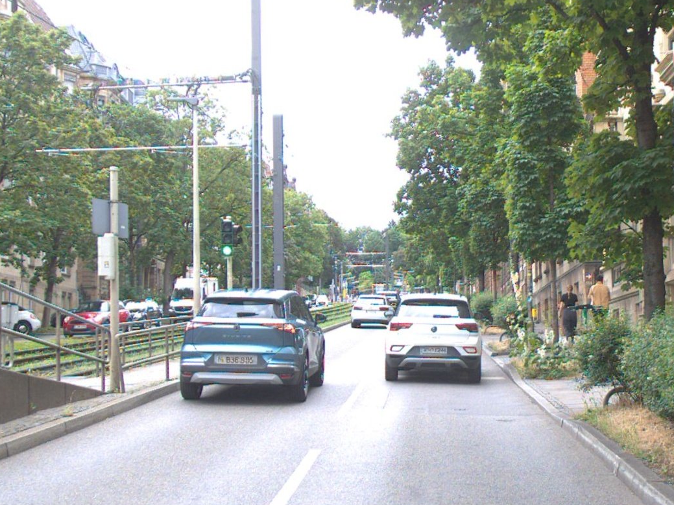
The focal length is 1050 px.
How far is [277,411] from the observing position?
46.2ft

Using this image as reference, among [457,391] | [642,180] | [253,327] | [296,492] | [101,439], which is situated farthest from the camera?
[457,391]

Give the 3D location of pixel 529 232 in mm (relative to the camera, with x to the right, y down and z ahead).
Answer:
(3726, -374, 20108)

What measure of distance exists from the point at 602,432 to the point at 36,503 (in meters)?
5.71

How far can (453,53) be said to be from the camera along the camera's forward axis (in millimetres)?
11697

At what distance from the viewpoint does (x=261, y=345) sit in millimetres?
14070

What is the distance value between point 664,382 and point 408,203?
38.8 meters

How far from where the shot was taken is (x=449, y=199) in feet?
141

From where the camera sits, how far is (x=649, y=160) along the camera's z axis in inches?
411

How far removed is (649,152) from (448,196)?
3330 cm

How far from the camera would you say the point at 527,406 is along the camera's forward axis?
14.8 metres

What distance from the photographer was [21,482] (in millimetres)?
8761

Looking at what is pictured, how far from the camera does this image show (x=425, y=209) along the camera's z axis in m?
46.2

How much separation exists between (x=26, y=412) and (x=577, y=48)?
7724 mm

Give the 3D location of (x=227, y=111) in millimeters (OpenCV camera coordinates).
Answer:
(-7355, -9143, 72860)

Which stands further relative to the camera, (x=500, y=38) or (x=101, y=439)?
(x=500, y=38)

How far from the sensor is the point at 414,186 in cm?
4534

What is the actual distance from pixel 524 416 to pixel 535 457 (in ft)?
12.0

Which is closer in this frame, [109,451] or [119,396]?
[109,451]

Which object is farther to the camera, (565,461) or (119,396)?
(119,396)

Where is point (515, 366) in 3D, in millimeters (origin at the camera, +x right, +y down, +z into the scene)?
(3614, 2206, 20996)

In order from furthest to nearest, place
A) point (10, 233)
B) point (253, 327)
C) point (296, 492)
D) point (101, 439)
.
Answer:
point (10, 233), point (253, 327), point (101, 439), point (296, 492)

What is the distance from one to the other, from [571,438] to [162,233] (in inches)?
2077
